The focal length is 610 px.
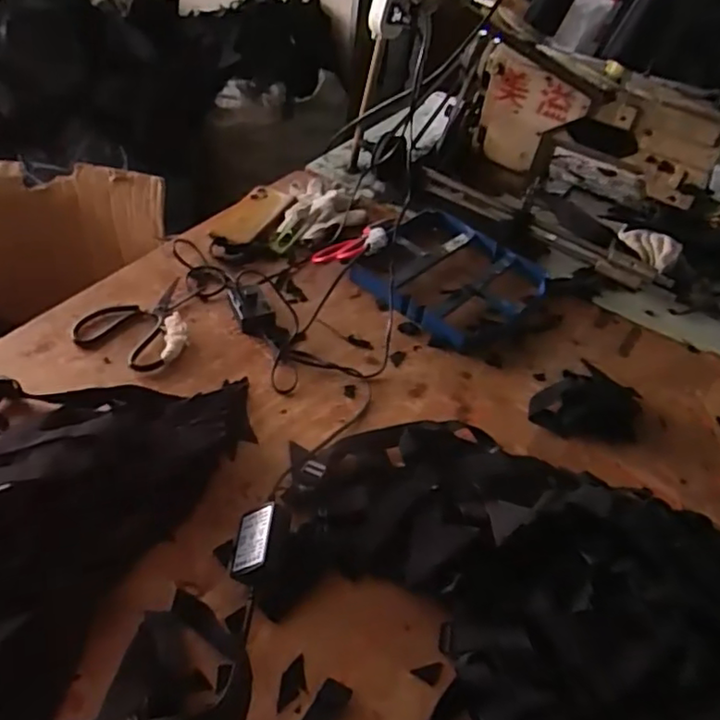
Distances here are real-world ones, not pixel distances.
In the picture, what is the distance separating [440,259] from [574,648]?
576mm

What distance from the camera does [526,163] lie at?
1108 mm

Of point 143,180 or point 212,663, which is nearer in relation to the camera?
point 212,663

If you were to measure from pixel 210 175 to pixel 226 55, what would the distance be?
295mm

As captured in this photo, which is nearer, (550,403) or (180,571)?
(180,571)

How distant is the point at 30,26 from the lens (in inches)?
53.86

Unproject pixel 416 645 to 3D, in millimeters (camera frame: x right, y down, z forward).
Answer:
(52, 260, 556)

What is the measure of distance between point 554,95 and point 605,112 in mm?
88

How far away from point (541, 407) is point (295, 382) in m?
0.303

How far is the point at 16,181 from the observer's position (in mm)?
1199

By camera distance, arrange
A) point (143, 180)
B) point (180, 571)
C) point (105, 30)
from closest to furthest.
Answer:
point (180, 571), point (143, 180), point (105, 30)

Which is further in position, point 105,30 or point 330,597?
point 105,30

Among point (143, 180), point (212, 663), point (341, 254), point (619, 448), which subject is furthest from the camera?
point (143, 180)

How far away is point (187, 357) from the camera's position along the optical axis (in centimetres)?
76.0

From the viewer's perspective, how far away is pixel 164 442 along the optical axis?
1.989 ft

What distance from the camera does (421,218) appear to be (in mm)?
988

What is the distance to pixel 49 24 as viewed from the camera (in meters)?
1.366

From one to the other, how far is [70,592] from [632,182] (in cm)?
116.6

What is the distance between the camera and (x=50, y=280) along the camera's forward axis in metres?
1.313

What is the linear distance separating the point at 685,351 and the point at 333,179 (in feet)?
2.052

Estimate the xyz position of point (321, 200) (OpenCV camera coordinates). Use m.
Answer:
(-0.062, -0.258, 0.989)

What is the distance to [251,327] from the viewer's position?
79.6 cm

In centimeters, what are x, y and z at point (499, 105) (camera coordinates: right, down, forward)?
(24.4, -44.7, 107.2)
